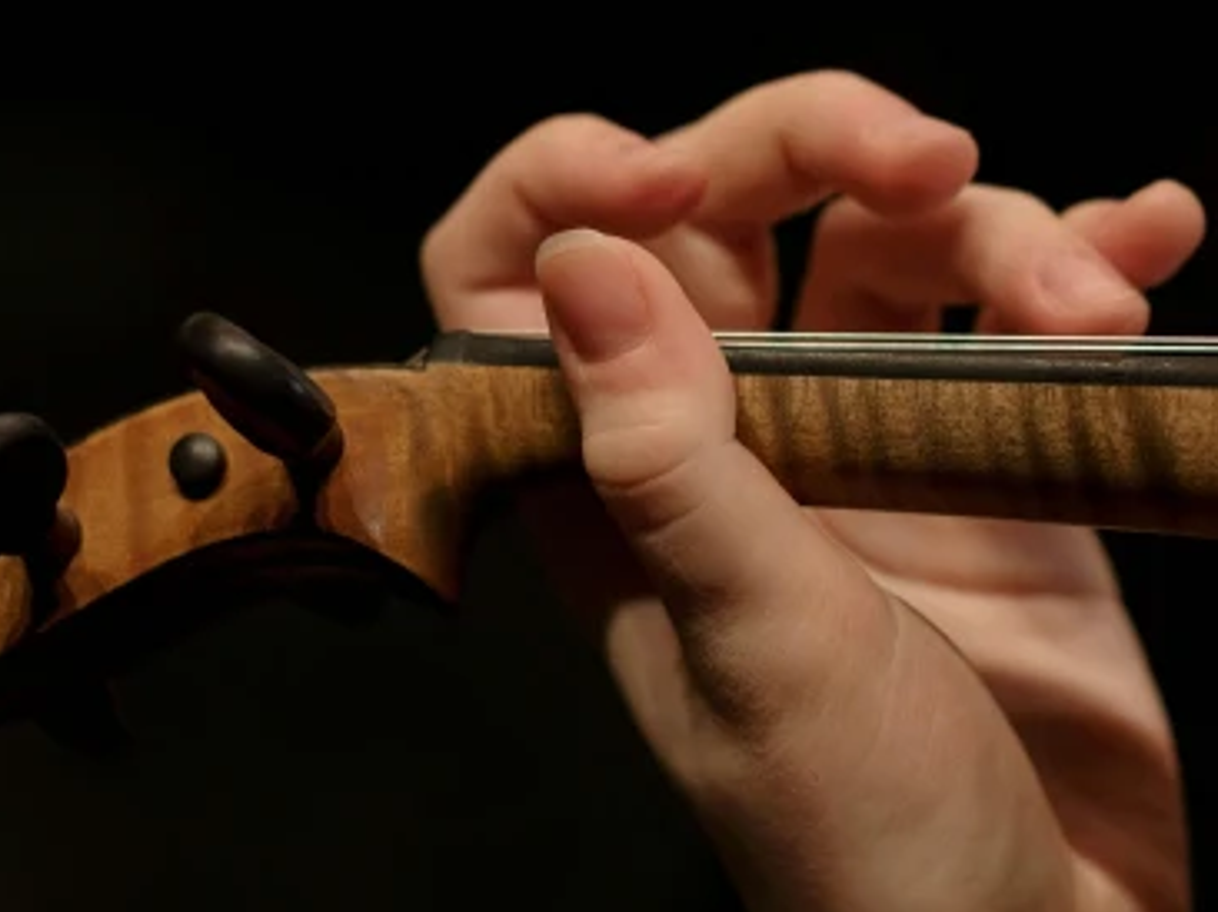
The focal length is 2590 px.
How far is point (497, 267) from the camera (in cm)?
40.8
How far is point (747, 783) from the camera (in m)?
0.320
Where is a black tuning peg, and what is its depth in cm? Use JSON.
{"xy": [261, 394], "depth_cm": 32.7}
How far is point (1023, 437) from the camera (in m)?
0.309
